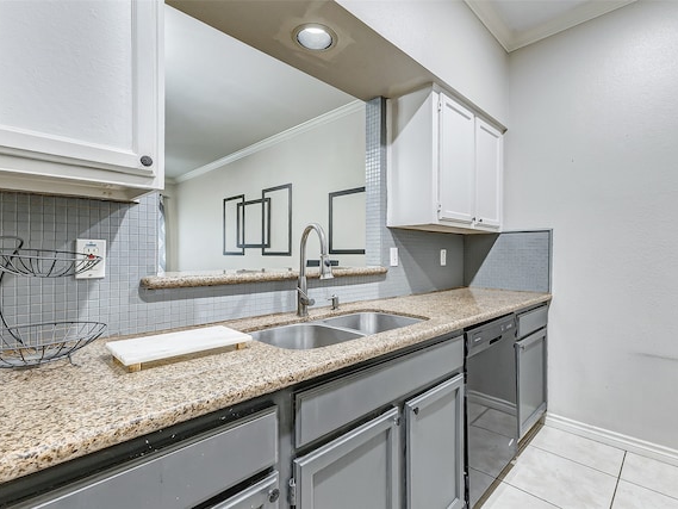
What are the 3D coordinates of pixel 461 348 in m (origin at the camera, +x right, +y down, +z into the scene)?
(0.52, 0.40, 1.45)

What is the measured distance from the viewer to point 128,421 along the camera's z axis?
2.03ft

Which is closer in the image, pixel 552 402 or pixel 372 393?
pixel 372 393

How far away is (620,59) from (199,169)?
5651mm

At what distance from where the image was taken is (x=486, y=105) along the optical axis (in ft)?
7.52

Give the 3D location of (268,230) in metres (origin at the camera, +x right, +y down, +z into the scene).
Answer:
(-0.86, -0.30, 4.42)

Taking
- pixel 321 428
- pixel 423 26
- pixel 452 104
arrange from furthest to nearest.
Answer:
pixel 452 104, pixel 423 26, pixel 321 428

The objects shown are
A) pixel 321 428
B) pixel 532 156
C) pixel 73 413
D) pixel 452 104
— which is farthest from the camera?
pixel 532 156

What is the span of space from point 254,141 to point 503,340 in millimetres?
3791

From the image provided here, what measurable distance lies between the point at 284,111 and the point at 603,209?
9.18ft

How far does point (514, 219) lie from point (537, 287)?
52cm

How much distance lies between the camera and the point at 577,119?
7.34 feet

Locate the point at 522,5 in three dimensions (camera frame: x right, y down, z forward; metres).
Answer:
(1.15, -1.56, 2.15)

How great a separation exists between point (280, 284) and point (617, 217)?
2054mm

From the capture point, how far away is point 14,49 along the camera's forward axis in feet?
2.53

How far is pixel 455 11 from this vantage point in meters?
1.96

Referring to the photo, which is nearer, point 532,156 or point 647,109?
point 647,109

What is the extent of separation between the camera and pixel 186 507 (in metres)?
0.69

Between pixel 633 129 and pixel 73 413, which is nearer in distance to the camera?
pixel 73 413

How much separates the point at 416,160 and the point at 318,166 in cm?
183

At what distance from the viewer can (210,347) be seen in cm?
99

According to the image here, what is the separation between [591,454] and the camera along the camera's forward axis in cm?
201

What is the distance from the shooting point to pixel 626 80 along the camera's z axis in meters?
2.04
